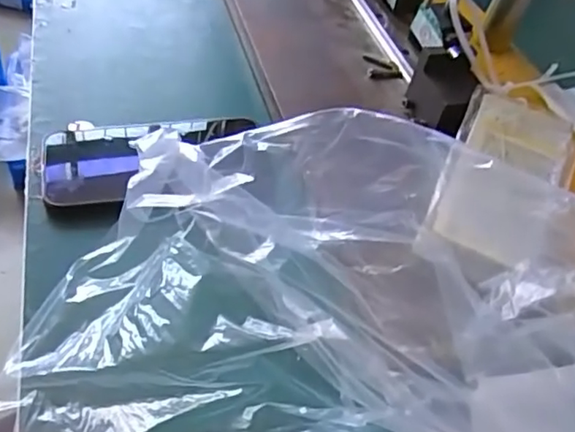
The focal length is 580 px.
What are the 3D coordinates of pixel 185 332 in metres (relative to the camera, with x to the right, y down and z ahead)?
(-0.049, 0.054, 0.269)

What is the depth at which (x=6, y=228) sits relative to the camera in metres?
1.356

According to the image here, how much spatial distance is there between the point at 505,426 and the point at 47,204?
29.8 centimetres

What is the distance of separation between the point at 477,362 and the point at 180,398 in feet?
0.492

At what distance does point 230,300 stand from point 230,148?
73mm

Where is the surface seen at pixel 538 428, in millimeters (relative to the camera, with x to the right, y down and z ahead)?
(125, 108, 322)

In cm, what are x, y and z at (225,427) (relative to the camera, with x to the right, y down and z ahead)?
(-3.4, 10.8, 30.2)

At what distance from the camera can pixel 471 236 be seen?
0.374 meters

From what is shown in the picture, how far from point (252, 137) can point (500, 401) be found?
0.189 m

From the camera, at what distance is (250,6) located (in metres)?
0.562

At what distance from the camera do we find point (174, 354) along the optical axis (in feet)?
0.878

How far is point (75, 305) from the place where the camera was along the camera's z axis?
312 millimetres

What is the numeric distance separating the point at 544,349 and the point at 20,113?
129.8cm

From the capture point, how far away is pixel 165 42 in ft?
1.755

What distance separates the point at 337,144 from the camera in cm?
28.0

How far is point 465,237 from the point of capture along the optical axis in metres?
0.375

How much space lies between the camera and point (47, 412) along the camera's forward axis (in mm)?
285
